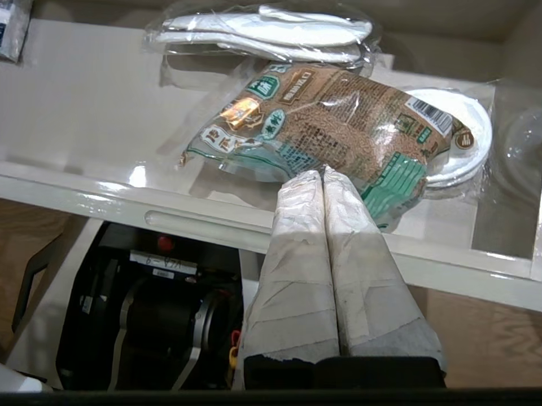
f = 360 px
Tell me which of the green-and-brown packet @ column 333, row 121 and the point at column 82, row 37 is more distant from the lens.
Given the green-and-brown packet @ column 333, row 121 and the point at column 82, row 37, the farther one from the lens is the point at column 82, row 37.

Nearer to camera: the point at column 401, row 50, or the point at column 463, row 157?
Of the point at column 401, row 50 and the point at column 463, row 157, the lower depth value goes to the point at column 463, row 157.

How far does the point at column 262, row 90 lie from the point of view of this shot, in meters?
The distance between the lens and the point at column 262, row 90 is 0.40 metres.

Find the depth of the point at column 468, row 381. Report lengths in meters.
From where the picture was taken, the point at column 468, row 381 is about 0.75 metres away.

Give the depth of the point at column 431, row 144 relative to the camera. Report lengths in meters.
The camera depth at the point at column 431, row 144 is 0.33 metres.

